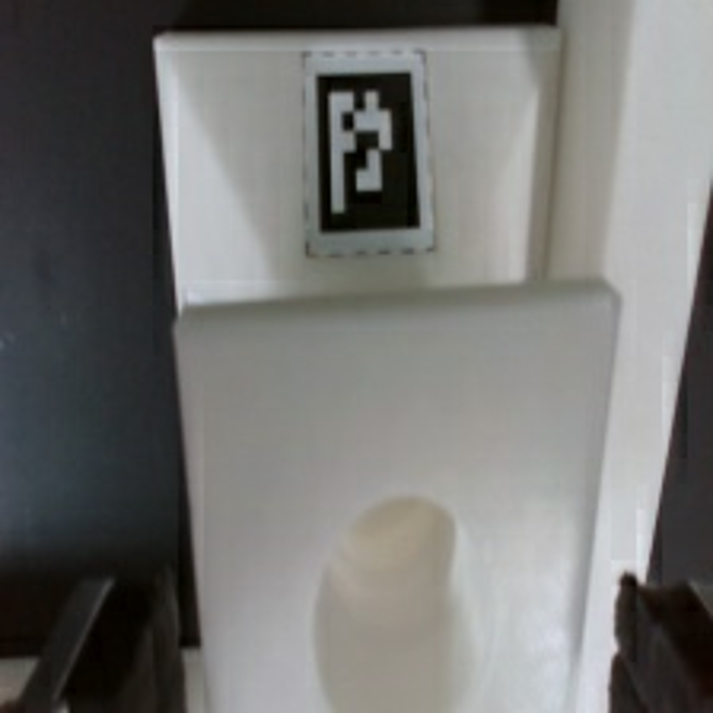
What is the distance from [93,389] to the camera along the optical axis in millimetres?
128

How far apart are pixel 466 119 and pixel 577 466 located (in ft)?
0.170

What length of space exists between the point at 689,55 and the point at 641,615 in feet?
0.189

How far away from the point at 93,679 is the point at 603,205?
3.79 inches

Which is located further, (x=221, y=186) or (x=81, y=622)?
(x=221, y=186)

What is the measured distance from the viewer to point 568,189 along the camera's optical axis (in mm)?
109

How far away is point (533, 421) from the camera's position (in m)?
0.073

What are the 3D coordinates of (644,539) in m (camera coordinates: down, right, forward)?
(0.024, 0.064, 0.114)

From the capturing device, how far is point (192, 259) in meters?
0.108

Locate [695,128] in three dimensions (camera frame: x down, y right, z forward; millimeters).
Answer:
(-23, 63, 95)

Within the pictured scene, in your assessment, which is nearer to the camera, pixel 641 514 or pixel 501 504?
pixel 501 504

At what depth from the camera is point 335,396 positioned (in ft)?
0.230

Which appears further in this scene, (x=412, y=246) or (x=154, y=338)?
(x=154, y=338)

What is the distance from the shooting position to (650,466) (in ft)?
0.361

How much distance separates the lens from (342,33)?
0.114 meters

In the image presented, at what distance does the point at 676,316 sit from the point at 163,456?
122 mm

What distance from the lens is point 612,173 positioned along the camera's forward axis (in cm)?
9.6
